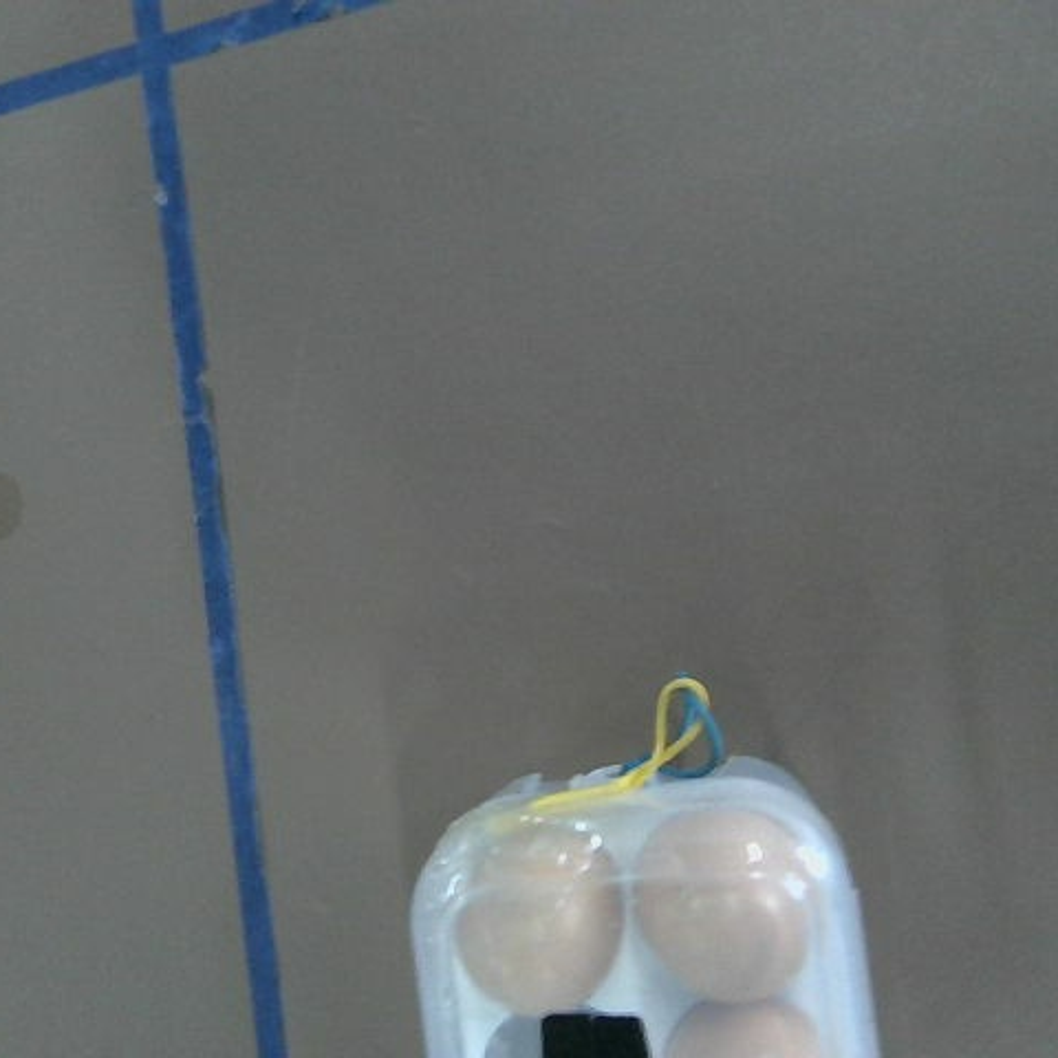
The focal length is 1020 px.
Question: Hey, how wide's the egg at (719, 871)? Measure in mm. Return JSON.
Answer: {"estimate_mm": 38}

